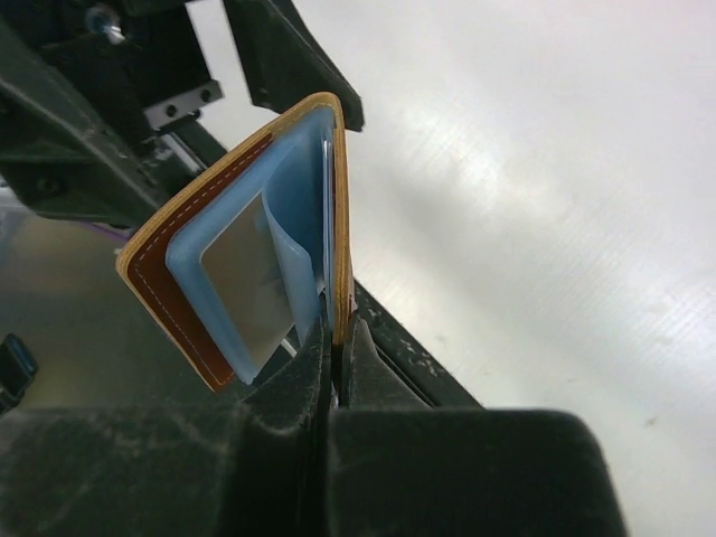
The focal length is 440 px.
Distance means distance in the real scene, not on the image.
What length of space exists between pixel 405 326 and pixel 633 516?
0.233m

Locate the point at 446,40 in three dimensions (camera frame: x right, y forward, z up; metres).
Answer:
(0.082, 0.414, 0.218)

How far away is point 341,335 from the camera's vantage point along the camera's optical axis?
4.89 inches

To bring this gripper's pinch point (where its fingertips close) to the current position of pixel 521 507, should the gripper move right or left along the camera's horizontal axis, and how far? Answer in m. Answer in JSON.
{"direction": "right", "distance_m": 0.017}

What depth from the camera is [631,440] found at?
0.343 meters

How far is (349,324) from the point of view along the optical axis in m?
0.134

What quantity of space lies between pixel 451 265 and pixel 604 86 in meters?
0.196

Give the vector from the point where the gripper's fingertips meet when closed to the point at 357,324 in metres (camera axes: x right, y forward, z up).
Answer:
(0.005, -0.014, 0.003)

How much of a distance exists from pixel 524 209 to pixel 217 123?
1.163 feet

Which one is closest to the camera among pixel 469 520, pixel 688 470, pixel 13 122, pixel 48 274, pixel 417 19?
pixel 469 520

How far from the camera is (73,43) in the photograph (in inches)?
6.62

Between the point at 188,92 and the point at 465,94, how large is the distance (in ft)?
0.906

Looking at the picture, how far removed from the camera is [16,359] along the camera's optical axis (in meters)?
0.597

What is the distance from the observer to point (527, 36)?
1.271 feet

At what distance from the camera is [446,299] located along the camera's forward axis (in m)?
0.401

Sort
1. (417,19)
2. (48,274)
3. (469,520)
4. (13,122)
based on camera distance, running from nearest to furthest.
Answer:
(469,520)
(13,122)
(417,19)
(48,274)

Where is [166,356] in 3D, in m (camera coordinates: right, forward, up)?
(-0.230, 0.515, -0.101)

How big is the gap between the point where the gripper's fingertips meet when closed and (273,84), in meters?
0.127

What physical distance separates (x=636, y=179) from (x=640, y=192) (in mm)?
11

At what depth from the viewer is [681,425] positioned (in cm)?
33.1

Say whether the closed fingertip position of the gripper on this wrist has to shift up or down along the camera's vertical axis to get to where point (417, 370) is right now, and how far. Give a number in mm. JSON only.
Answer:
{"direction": "down", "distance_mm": 75}

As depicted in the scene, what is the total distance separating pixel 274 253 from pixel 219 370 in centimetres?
4.5

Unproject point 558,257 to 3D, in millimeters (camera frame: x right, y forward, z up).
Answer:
(167, 369, 11)

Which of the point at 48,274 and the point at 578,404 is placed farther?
the point at 48,274

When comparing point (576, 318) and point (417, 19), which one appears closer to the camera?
point (576, 318)

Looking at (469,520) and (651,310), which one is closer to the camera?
(469,520)

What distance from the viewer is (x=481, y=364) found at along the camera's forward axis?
387 mm
